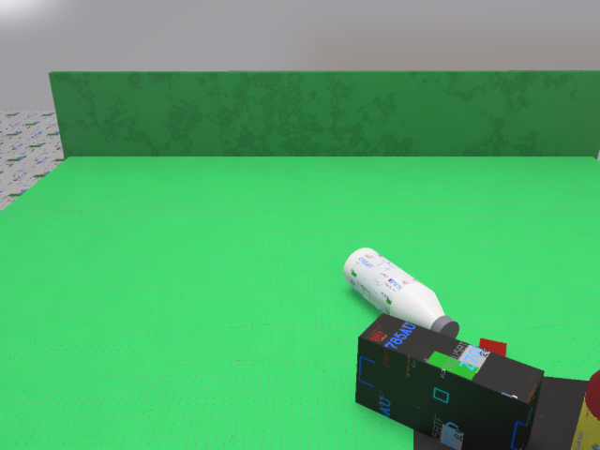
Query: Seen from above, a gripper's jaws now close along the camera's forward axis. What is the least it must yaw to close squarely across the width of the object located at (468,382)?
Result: roughly 35°
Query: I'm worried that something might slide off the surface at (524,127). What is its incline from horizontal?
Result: roughly 90°
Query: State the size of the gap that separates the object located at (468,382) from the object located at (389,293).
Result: roughly 2.4 inches
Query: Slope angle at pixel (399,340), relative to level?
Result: roughly 0°
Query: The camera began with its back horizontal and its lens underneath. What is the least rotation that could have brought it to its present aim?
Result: roughly 65°
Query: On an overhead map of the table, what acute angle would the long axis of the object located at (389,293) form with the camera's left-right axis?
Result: roughly 62°
